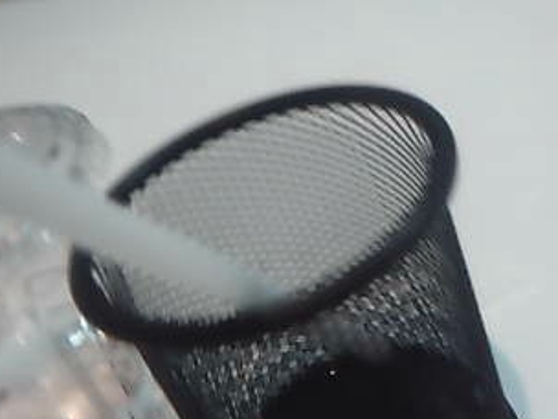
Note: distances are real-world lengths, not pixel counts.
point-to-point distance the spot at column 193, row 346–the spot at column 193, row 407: 2.6cm
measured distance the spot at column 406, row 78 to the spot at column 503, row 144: 9.2cm
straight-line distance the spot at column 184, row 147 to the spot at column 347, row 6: 32.9cm
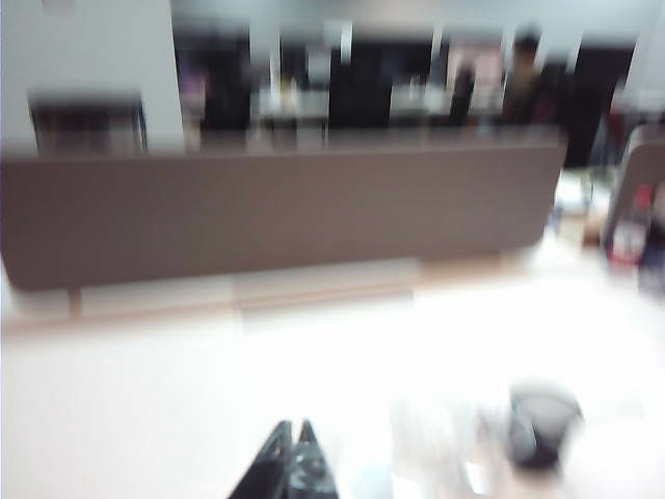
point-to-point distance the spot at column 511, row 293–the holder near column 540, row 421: 53.1cm
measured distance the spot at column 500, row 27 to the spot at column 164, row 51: 345.1cm
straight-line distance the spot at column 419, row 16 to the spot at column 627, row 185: 384.6cm
